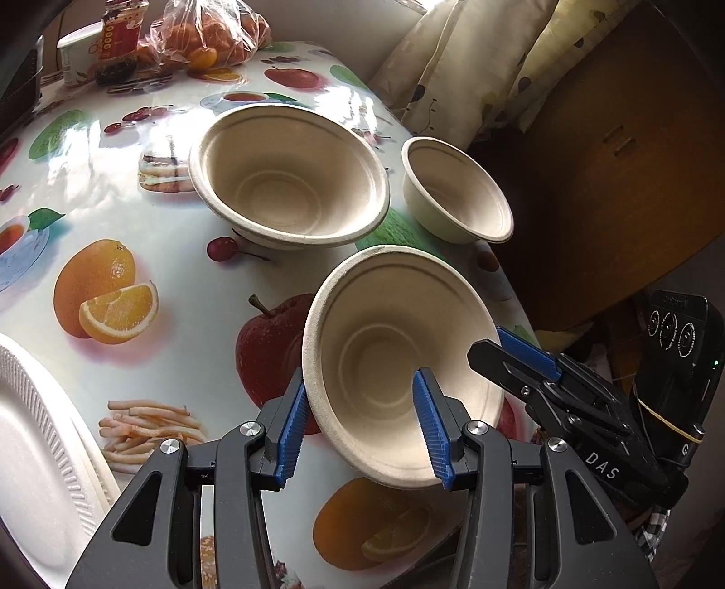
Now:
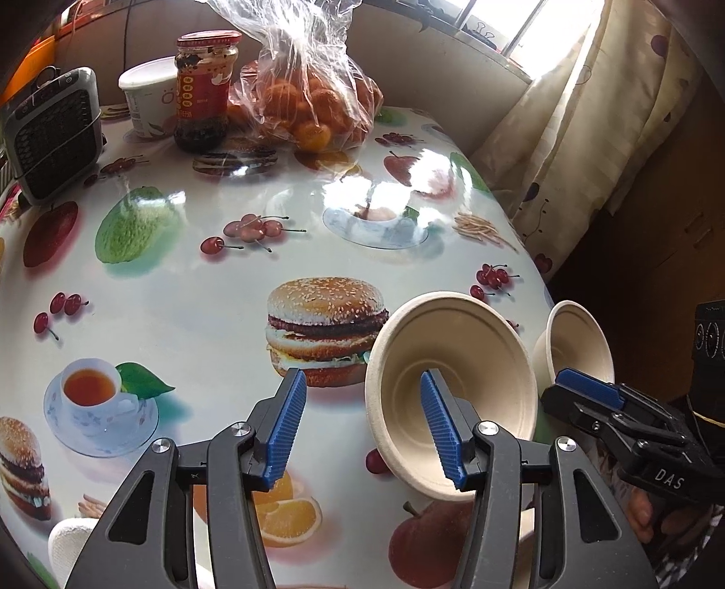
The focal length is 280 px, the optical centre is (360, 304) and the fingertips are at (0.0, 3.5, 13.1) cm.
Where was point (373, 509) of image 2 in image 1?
[216, 302]
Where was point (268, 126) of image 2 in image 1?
[167, 54]
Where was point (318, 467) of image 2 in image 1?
[160, 255]
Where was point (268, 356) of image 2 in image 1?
[138, 179]
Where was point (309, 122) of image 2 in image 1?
[199, 47]
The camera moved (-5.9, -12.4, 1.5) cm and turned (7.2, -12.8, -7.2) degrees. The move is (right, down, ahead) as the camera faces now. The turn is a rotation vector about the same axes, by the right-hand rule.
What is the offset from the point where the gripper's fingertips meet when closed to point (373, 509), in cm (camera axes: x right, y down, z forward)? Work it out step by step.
Match in image 1: (216, 302)
Lens distortion: too large to triangulate
Depth by eye ≈ 14.5 cm
Right of the camera ≈ 0.8 cm
Down from the camera ≈ 13.2 cm
From the fingertips = (right, down, depth) - fingertips = (0.8, 13.2, 14.5) - (0.0, 3.5, 13.1) = (0.8, 9.7, 1.4) cm
If I closed now, would that point be between the fingertips? no
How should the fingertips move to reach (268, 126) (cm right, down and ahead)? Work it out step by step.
Match in image 1: (167, 54)
Lens distortion: too large to triangulate
Depth by eye ≈ 24.1 cm
Right of the camera ≈ -9.8 cm
Down from the camera ≈ -18.9 cm
From the fingertips = (right, down, depth) - fingertips = (-9.8, -18.9, 24.1) - (0.0, 3.5, 13.1) = (-9.8, -22.4, 11.0) cm
If I closed now, would that point be between the fingertips? no
